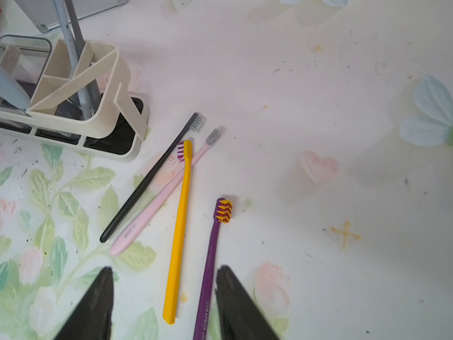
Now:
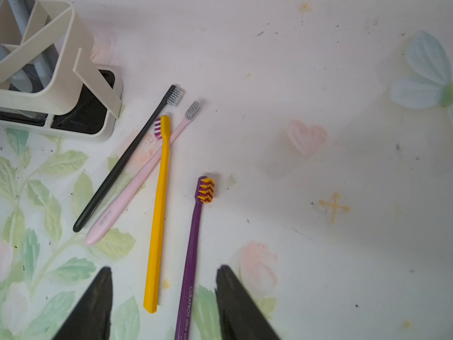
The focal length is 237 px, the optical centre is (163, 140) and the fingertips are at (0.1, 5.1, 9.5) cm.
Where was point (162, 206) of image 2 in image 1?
[182, 224]
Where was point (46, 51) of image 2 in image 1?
[90, 83]
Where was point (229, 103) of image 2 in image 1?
[247, 132]
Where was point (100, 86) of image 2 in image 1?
[132, 113]
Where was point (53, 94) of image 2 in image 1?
[97, 122]
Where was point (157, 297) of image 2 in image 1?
[175, 309]
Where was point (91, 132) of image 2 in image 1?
[120, 153]
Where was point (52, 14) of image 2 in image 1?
[98, 53]
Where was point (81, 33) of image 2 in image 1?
[123, 70]
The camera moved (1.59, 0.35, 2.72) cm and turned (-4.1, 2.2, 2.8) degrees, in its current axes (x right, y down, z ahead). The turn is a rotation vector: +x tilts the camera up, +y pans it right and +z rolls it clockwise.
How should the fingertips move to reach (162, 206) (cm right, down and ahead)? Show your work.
Match in image 1: (182, 224)
Lens distortion: small
Without the rotation = (182, 224) rotated by (4.1, -2.2, -2.8) degrees = (176, 204)
Parallax in x = 176 - 162 = 14 px
Pixels from centre = 176 - 163 = 13 px
Depth = (focal length · move right - pixels from centre · move ahead) / parallax = (237 · 1.59 - 13 · 2.72) / 14 = (376.83 - 35.36) / 14 = 341.47 / 14 = 24.4 cm
Right of the camera ≈ -0.1 cm
Down from the camera ≈ 6.3 cm
Offset = (right, down, depth) - fingertips = (-0.1, 6.3, 24.4) - (0.1, 5.1, 9.5) = (-0.2, 1.2, 14.9) cm
Between the fingers? no
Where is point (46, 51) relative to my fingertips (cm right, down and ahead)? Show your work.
Match in image 1: (90, 83)
Lens distortion: small
Without the rotation = (90, 83) rotated by (4.1, -2.2, -2.8) degrees = (75, 68)
Parallax in x = 75 - 46 = 29 px
Pixels from centre = 75 - 163 = -88 px
Depth = (focal length · move right - pixels from centre · move ahead) / parallax = (237 · 1.59 - (-88) · 2.72) / 29 = (376.83 - (-239.36)) / 29 = 616.19 / 29 = 21.2 cm
Right of the camera ≈ -10.5 cm
Down from the camera ≈ -7.4 cm
Offset = (right, down, depth) - fingertips = (-10.5, -7.4, 21.2) - (0.1, 5.1, 9.5) = (-10.6, -12.5, 11.7) cm
Between the fingers? no
